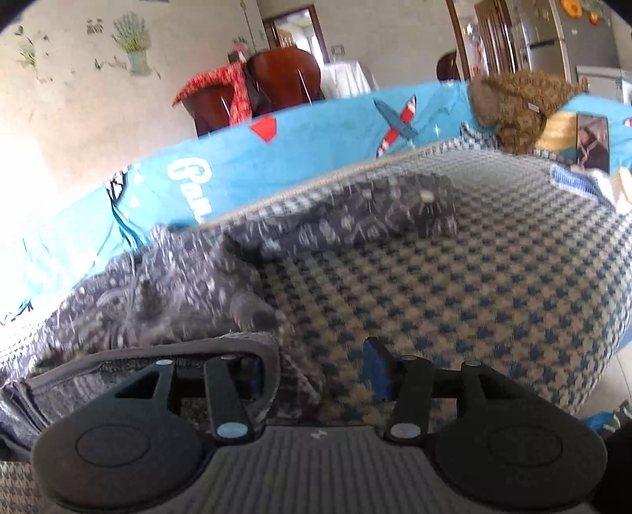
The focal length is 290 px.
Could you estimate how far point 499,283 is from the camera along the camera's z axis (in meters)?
0.239

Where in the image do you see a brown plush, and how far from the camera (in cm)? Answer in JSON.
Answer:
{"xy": [518, 107], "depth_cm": 43.4}

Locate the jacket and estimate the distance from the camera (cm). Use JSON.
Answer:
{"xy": [165, 293], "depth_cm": 35.6}

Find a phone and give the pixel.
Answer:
(592, 141)

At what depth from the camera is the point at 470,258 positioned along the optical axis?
281mm

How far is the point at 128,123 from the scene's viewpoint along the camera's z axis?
109.2cm

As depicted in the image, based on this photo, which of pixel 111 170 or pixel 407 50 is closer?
pixel 111 170

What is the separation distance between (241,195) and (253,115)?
83.7 centimetres

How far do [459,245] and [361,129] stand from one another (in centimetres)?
41.0

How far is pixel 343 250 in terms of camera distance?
357 millimetres

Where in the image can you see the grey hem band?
(165, 355)

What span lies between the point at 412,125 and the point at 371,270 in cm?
49.7

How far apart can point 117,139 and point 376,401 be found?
149.9 centimetres

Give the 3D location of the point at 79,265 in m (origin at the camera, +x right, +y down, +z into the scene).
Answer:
(-0.496, -0.018, 0.463)

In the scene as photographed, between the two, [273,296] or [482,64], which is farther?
[482,64]

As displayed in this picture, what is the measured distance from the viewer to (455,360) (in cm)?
19.2

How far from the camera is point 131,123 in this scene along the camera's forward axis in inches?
43.55

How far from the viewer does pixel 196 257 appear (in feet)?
1.171

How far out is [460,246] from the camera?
30.0 centimetres

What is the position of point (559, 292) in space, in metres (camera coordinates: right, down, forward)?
(0.224, 0.017, 0.205)

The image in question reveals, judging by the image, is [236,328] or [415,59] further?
[415,59]
